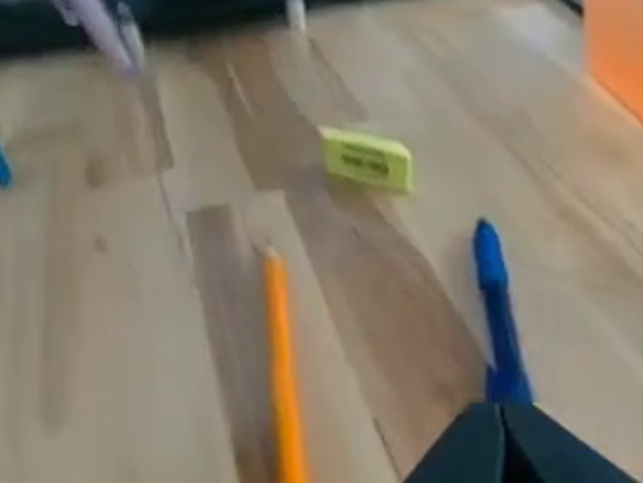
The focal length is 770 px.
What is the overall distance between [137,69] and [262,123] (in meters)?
0.116

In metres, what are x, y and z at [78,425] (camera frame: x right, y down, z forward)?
(-0.077, 0.060, 0.256)

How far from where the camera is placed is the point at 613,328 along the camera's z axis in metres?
0.257

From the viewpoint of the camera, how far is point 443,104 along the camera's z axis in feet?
1.350

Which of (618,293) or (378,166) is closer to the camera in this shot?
(618,293)

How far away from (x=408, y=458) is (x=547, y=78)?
271 millimetres

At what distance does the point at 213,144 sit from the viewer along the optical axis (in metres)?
0.402

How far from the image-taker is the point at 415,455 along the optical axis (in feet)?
0.738

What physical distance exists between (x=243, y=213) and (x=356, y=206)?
0.050 meters

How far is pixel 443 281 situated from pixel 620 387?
3.20 inches

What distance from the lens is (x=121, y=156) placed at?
1.324 feet

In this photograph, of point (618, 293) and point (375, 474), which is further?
point (618, 293)

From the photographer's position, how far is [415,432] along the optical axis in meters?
0.233

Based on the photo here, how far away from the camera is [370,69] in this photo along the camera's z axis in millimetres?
457

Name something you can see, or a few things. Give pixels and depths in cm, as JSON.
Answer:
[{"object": "yellow-green eraser", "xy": [368, 161], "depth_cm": 34.8}]

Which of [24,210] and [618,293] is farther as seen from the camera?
[24,210]

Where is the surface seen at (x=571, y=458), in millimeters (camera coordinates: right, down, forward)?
(27, 24, 80)

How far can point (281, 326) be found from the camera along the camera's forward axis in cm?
27.4
